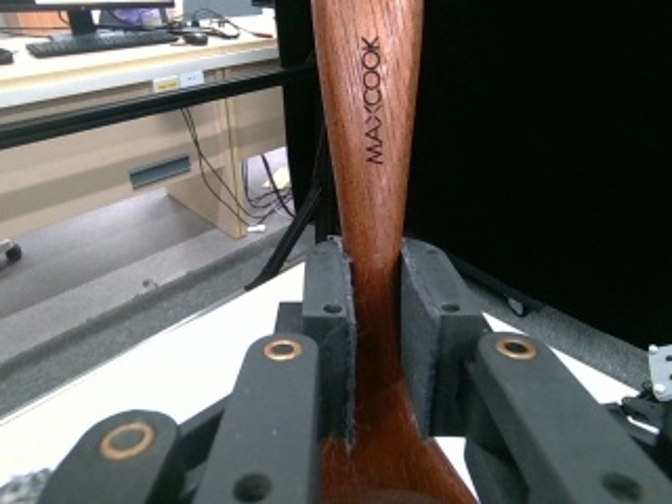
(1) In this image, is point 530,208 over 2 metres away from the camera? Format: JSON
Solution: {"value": false}
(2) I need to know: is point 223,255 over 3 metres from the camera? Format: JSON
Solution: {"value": false}
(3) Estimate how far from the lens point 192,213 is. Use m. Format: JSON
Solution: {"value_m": 1.932}
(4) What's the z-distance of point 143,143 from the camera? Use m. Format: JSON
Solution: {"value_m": 1.367}
